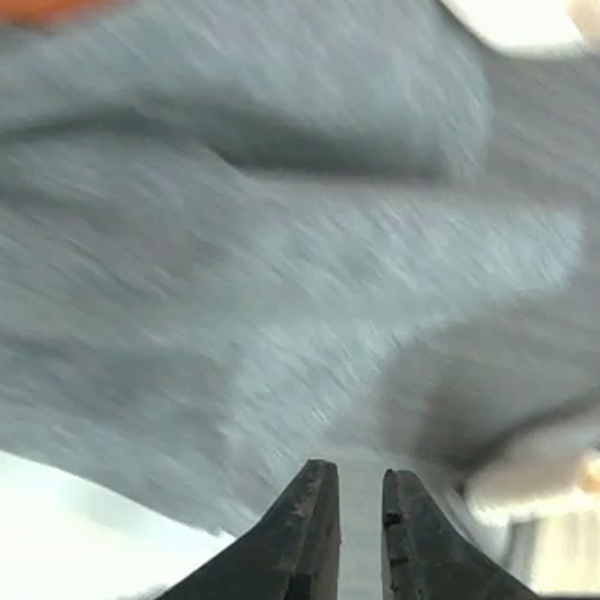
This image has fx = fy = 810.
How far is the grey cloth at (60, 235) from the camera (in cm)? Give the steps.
Real span ~ 10.3 cm
Edge pixels: (3, 24), (132, 495)
Span in pixels = sqrt((132 - 3)**2 + (495 - 24)**2) = 488 px
Distance from the camera = focal length * real span / span in pixels = 810 * 10.3 / 488 = 17.1 cm
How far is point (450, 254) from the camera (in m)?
0.181
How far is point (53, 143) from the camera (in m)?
0.157
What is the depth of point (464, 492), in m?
0.257
